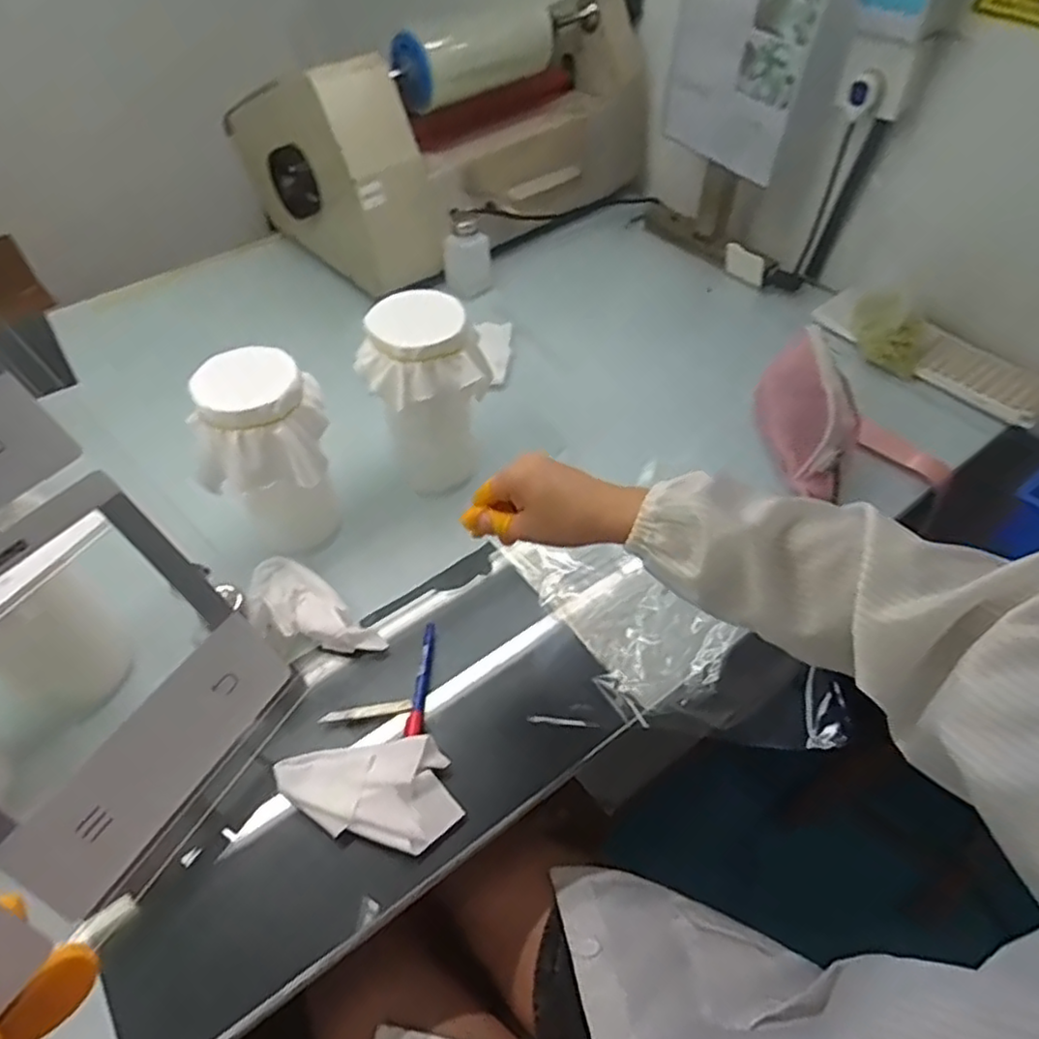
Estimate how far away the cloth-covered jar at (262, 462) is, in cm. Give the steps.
Opposite edges: (246, 346), (283, 551)
Actual size ≈ 21.2 cm
Size in pixels = √((283 − 246)² + (551 − 346)²) = 208 px
Focal length ≈ 670 px
Depth = focal length × actual size / size in pixels = 670 × 21.2 / 208 = 68.3 cm
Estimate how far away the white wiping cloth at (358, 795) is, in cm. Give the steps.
Opposite edges: (279, 791), (449, 762)
Actual size ≈ 14.5 cm
Size in pixels = √((449 − 279)² + (791 − 762)²) = 172 px
Depth = focal length × actual size / size in pixels = 670 × 14.5 / 172 = 56.5 cm
